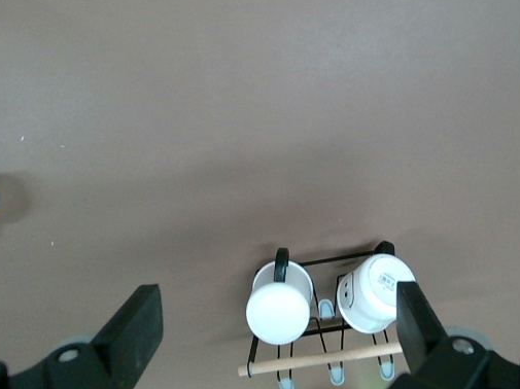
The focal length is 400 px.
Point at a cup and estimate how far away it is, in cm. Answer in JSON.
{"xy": [281, 292], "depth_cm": 54.4}
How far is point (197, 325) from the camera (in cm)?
70.4
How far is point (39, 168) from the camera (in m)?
0.663
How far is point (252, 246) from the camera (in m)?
0.682
